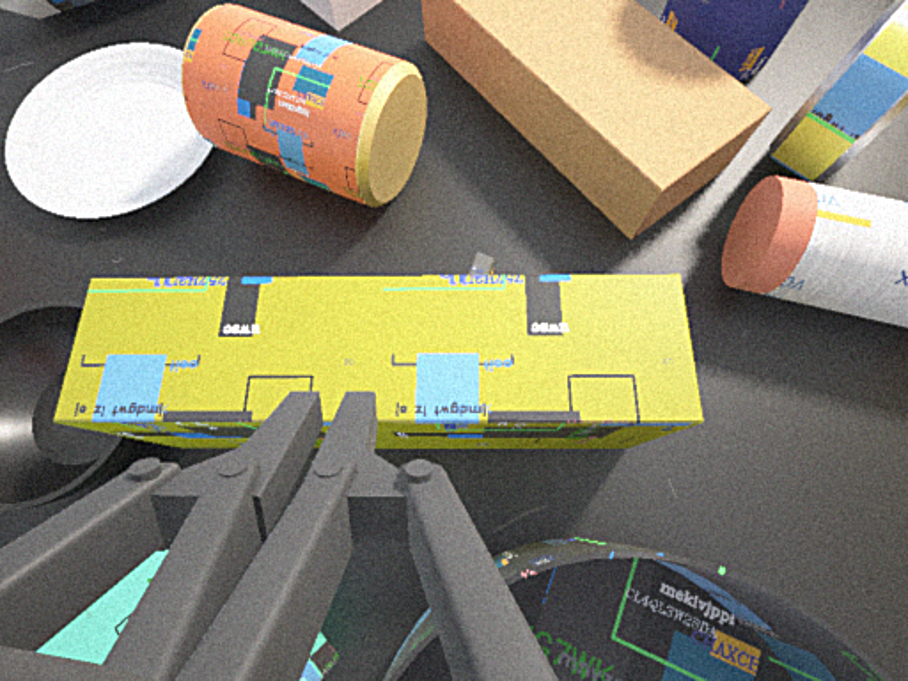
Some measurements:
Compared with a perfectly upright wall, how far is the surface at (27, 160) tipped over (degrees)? 61°.
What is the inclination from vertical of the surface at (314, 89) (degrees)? 68°.
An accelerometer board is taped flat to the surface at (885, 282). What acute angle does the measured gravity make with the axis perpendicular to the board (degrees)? 55°.
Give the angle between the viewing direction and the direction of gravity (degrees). 19°.
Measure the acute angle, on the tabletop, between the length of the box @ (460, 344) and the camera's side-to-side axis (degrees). 0°.
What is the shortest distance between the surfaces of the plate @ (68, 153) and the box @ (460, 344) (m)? 0.09 m.
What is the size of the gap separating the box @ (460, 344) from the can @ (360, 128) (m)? 0.07 m.
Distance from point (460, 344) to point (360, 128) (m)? 0.12 m.
